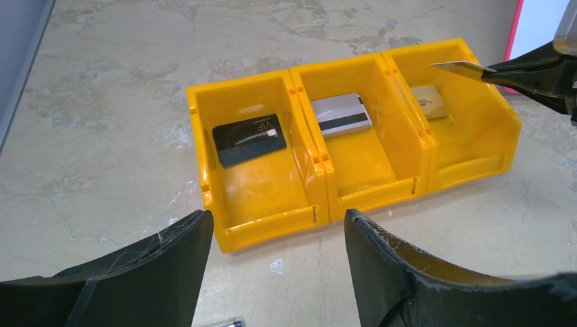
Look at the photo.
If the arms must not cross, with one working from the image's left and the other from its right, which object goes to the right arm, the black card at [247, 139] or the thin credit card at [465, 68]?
The thin credit card

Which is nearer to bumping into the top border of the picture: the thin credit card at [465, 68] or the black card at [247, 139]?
The thin credit card

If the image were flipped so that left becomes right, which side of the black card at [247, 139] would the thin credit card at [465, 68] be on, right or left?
Left

